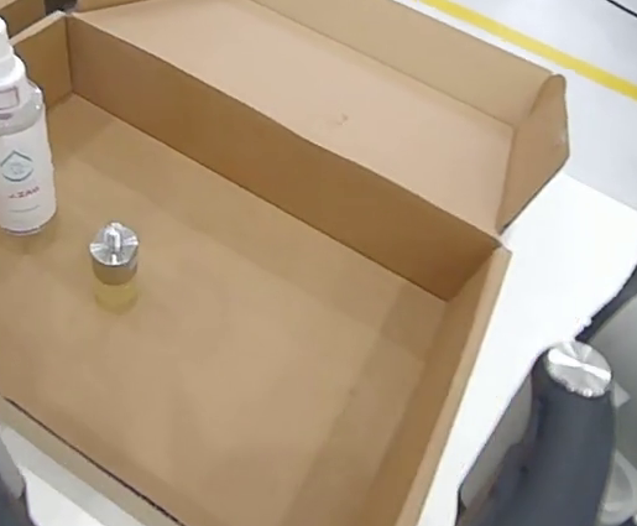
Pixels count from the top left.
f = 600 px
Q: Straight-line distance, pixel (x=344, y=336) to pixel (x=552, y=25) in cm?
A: 179.9 centimeters
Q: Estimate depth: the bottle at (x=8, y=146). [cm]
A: 28.6 centimeters
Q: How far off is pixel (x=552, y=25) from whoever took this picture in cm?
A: 181.3 centimeters
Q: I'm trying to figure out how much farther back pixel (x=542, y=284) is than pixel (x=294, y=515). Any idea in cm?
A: 13.5 centimeters
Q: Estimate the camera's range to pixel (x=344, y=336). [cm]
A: 36.5 centimeters
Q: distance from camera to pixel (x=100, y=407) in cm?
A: 30.7 centimeters
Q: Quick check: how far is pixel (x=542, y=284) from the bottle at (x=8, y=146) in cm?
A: 36.3 centimeters
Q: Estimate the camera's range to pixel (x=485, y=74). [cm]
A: 51.3 centimeters
